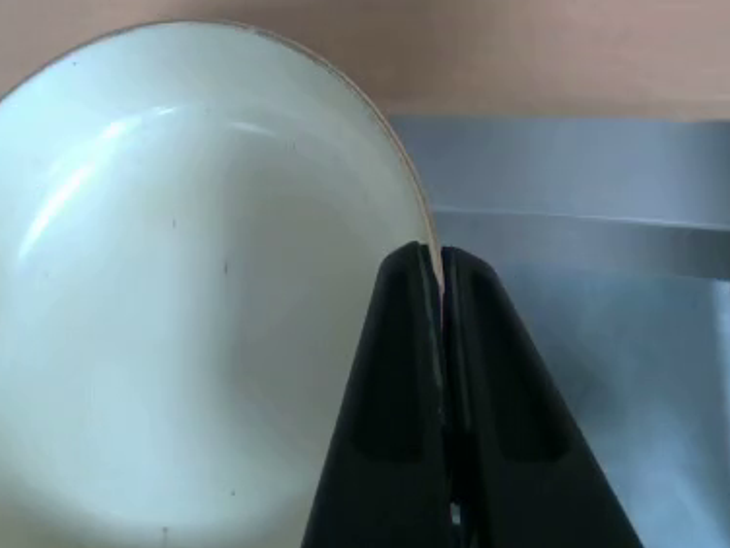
Depth reading at the wooden countertop located at (x=645, y=14) (mm)? A rough figure will do. Answer in JSON. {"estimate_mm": 194}
Judging by depth only, is the open cupboard located at (x=585, y=245) nearer to the viewer than point (x=461, y=90)? Answer in JSON. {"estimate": false}
How far is the open cupboard located at (x=585, y=245) located from the wooden countertop located at (x=645, y=14) (mm)? A rough figure will do. Answer in JSON. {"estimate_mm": 621}
